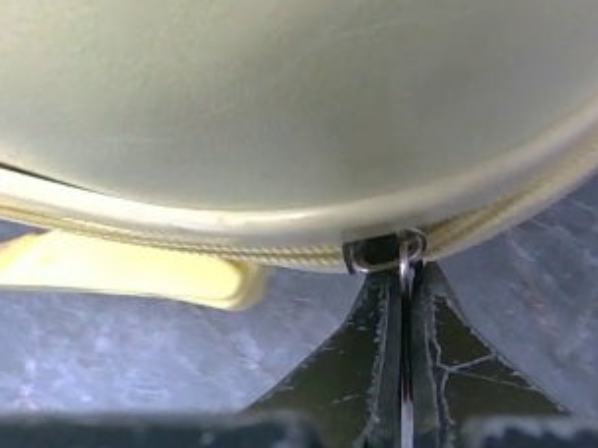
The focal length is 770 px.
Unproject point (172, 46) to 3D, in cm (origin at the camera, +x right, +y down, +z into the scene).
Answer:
(-1.2, -1.7, 7.6)

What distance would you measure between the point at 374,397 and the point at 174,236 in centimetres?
3.8

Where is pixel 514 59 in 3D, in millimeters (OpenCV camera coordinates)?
(24, -19, 84)

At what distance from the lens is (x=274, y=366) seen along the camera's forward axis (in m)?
0.251

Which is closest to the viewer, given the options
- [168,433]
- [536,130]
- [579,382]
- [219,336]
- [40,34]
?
[168,433]

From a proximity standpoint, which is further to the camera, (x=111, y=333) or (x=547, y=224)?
(x=111, y=333)

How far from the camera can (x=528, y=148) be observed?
100 millimetres

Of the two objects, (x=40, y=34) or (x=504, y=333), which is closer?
(x=40, y=34)

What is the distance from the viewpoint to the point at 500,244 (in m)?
0.241

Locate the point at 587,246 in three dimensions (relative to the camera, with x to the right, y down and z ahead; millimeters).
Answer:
(92, 8, 236)

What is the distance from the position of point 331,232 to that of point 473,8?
41 millimetres

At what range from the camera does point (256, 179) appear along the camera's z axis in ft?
0.311

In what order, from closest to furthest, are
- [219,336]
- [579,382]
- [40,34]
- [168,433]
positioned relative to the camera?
1. [168,433]
2. [40,34]
3. [579,382]
4. [219,336]

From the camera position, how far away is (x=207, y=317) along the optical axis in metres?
0.258

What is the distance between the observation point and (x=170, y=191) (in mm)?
96

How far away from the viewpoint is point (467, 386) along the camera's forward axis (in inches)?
3.36

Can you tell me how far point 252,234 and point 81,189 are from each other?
22 millimetres

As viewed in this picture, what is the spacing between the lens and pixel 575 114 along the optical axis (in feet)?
0.319

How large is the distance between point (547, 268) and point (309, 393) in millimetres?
171

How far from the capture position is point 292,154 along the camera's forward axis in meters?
0.091

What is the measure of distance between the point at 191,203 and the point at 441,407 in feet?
0.133

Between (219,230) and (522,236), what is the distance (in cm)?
15.8
